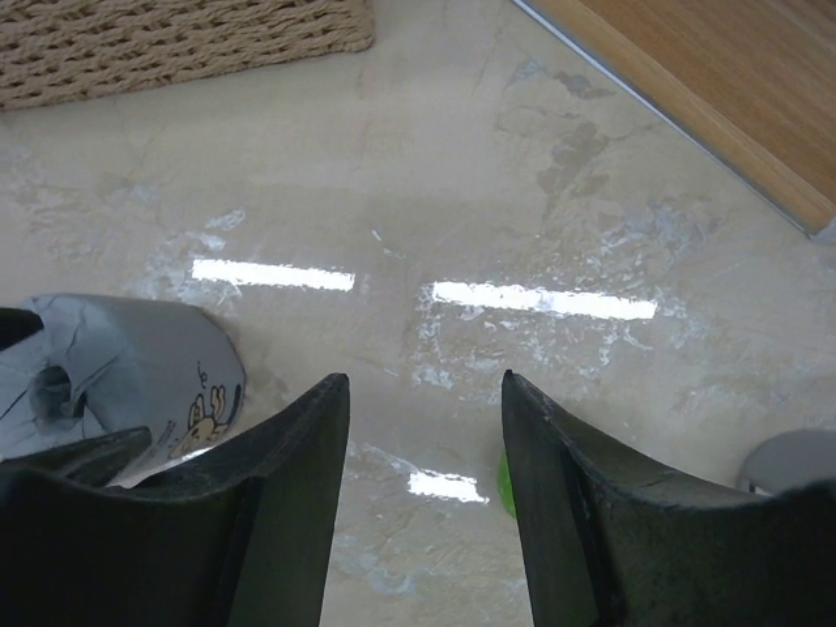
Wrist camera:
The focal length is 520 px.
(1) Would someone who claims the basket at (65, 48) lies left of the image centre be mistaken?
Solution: No
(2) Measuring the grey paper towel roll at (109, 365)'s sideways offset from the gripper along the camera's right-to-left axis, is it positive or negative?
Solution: Positive
